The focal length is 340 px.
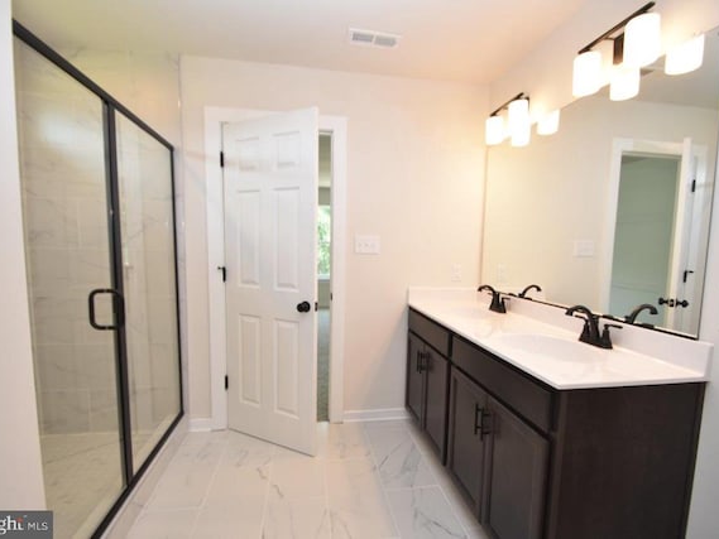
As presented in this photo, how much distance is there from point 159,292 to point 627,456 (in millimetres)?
2490

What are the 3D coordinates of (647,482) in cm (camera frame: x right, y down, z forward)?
(95, 71, 108)

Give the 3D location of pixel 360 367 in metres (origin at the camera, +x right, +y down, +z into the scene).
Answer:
(0.02, 0.71, 2.43)

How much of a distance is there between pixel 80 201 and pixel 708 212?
2821 mm

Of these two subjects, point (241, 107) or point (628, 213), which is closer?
point (628, 213)

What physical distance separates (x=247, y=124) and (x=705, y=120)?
218 cm

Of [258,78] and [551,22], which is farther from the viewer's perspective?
[258,78]

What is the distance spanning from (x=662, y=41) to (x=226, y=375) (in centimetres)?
283

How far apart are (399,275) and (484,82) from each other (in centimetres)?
150

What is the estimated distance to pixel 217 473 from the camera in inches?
74.5

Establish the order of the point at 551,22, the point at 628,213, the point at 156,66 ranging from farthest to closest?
the point at 156,66, the point at 551,22, the point at 628,213

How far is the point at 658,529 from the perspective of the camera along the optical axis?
1.10 metres

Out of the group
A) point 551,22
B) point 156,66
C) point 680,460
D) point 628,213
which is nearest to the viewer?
point 680,460

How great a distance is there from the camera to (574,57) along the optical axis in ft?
5.49

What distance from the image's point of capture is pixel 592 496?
104cm

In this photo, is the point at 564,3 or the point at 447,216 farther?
the point at 447,216

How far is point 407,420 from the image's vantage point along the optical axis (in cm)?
249

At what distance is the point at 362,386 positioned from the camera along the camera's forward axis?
2448mm

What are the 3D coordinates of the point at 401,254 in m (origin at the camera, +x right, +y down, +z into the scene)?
(0.31, -0.11, 2.41)

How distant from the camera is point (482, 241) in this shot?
2.47 meters

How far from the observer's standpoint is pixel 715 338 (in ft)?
3.49

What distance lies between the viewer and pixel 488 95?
2.40m

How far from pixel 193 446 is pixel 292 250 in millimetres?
1394
